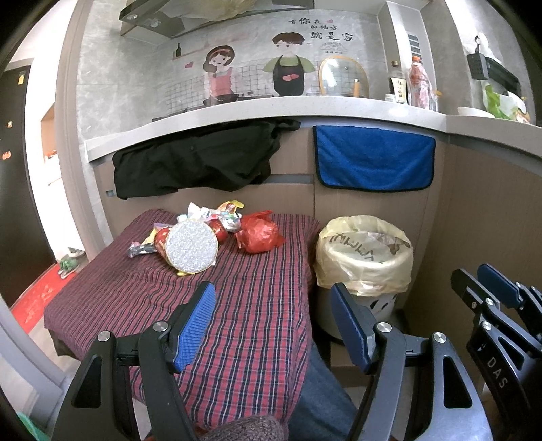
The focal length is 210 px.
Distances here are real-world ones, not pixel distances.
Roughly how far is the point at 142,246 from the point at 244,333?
1.134 feet

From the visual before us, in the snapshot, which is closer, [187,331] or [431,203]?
[187,331]

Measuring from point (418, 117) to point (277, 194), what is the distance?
0.449 m

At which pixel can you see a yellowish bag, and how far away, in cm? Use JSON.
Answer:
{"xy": [364, 253], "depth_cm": 39.1}

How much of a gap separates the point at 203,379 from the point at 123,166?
0.712 m

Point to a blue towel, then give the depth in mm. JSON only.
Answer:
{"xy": [373, 158], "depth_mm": 463}

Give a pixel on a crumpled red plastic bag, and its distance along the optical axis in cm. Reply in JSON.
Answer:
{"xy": [258, 231], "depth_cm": 41.4}

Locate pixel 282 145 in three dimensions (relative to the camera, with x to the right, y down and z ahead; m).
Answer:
(0.027, -0.215, 0.506)

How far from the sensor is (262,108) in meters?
0.448

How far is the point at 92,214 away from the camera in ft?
2.180

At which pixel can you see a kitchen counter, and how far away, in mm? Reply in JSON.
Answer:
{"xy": [271, 109], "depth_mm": 446}

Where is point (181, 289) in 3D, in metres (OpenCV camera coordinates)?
(-0.164, 0.108, 0.341)

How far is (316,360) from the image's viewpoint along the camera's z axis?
0.294 meters

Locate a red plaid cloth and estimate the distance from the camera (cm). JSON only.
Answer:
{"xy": [237, 299], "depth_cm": 31.8}

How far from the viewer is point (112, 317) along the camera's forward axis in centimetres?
26.3

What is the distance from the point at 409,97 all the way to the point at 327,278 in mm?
771

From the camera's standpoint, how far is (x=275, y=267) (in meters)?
0.379

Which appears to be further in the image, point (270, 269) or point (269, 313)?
point (270, 269)

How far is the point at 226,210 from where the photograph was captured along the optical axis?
0.551 metres

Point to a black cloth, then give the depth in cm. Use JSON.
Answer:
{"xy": [196, 159], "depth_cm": 52.6}

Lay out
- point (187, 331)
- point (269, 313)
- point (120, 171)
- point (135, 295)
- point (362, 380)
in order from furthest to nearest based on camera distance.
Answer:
point (120, 171) → point (362, 380) → point (135, 295) → point (269, 313) → point (187, 331)

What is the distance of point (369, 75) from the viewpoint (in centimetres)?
74.8

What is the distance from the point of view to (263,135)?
18.35 inches
